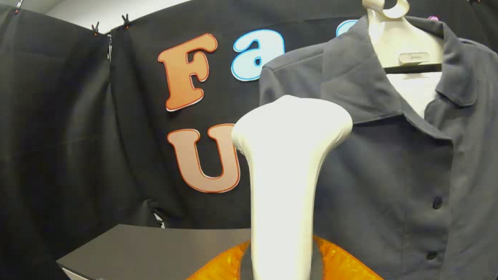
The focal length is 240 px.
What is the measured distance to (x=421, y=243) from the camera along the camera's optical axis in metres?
0.224

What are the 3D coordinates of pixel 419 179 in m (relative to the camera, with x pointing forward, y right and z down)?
(0.232, 0.207, 0.056)

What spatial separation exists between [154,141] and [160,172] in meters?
0.185

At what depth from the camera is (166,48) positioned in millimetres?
1022

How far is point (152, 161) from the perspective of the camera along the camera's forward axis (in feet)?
3.694

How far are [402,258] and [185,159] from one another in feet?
3.173

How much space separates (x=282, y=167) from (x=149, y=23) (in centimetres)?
129.6

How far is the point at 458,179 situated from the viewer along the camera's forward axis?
0.711ft

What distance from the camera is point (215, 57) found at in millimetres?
969

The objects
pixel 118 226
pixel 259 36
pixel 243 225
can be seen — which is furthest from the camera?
pixel 243 225

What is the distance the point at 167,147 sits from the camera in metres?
1.088

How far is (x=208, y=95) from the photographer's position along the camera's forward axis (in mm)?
991

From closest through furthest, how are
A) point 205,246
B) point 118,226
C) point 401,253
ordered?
point 401,253 < point 205,246 < point 118,226

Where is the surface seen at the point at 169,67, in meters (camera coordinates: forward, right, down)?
(1.020, -0.381, -0.381)

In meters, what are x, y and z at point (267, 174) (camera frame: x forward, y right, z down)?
(0.125, 0.010, 0.021)

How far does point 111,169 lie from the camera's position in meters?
0.998

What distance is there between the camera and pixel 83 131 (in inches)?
34.82

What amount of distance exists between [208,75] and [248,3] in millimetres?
431

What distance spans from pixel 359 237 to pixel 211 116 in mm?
845

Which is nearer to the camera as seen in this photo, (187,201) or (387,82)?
(387,82)

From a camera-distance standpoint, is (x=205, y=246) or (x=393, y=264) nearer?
(x=393, y=264)

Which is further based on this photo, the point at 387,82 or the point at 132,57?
the point at 132,57

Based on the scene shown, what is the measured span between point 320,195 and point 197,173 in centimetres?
85.6
